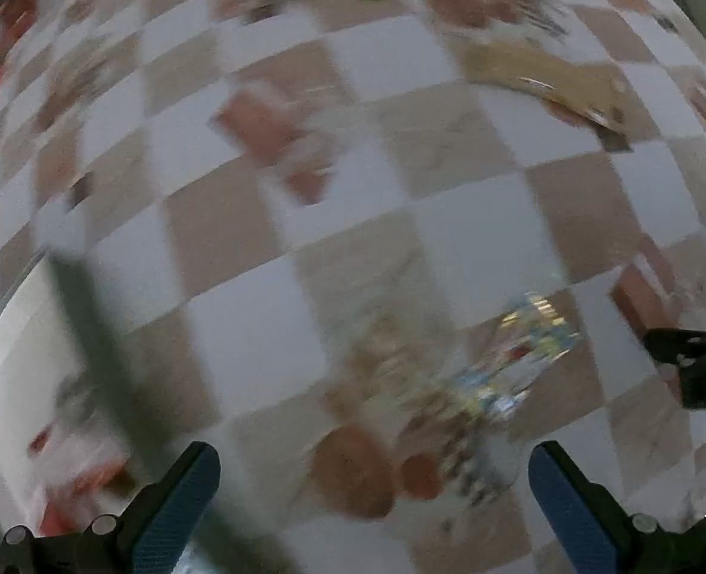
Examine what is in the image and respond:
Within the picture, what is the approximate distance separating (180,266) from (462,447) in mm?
170

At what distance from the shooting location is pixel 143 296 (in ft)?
0.602

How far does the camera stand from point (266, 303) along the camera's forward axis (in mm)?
175

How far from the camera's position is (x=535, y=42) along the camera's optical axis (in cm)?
18.2

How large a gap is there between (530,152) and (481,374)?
0.393 ft

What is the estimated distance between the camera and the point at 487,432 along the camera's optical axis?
156 millimetres

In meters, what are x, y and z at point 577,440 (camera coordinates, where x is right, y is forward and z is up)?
(0.113, 0.150, -0.074)

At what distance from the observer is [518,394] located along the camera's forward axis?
157 mm

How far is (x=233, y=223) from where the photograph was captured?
18.2 centimetres

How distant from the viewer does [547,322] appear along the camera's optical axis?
0.524 feet

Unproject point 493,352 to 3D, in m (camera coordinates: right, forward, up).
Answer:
(0.065, 0.161, -0.029)

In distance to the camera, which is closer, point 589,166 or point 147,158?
point 589,166

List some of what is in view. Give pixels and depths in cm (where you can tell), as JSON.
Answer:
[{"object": "white tray", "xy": [10, 350]}, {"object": "small shiny cartoon-cat snack packet", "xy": [526, 344], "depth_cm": 16.0}]

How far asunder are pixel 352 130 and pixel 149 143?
12.8cm

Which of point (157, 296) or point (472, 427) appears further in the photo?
point (157, 296)

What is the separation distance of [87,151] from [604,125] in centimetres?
34.1

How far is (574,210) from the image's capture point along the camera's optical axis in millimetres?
165
